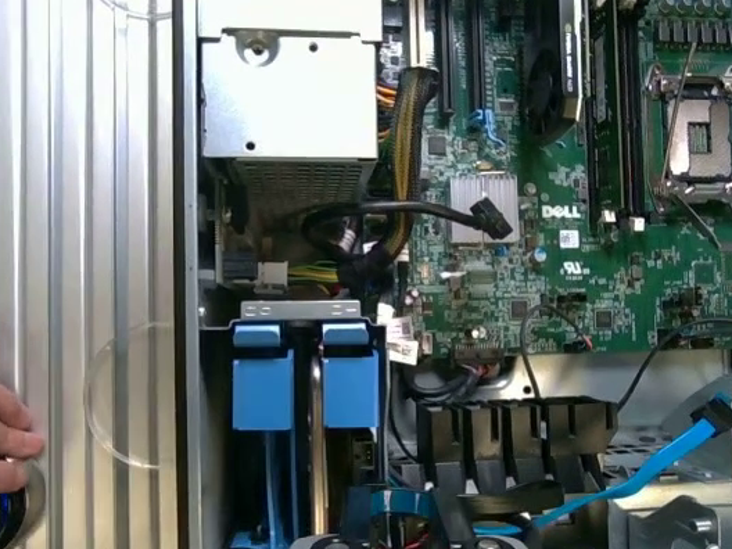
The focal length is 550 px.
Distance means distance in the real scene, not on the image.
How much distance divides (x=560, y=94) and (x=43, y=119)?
1.055 feet

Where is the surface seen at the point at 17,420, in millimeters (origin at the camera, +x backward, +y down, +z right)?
(-320, 88, -210)

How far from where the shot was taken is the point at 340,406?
20.2 cm

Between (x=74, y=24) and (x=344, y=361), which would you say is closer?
(x=344, y=361)

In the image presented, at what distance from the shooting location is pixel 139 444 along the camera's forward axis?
1.137 feet

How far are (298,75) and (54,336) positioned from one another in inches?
10.03

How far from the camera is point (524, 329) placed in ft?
1.093

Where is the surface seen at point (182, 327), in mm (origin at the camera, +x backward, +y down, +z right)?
(-185, 18, -63)

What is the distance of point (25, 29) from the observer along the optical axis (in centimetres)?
36.0

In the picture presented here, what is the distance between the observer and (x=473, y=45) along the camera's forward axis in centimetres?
36.0

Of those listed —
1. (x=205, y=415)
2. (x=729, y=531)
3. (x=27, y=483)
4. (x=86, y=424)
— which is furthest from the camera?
(x=86, y=424)

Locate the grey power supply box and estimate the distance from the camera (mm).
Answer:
[290,93], 200 mm

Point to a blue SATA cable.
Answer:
[667, 452]

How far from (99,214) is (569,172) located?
312mm

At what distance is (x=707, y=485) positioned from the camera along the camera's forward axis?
27.9 cm

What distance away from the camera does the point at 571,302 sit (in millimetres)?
358

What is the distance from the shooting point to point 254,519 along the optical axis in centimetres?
23.6

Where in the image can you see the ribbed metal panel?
(58, 239)

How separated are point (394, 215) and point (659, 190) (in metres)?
0.209

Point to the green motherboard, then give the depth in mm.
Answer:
(570, 211), 366 mm

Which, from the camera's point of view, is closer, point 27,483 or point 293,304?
point 293,304
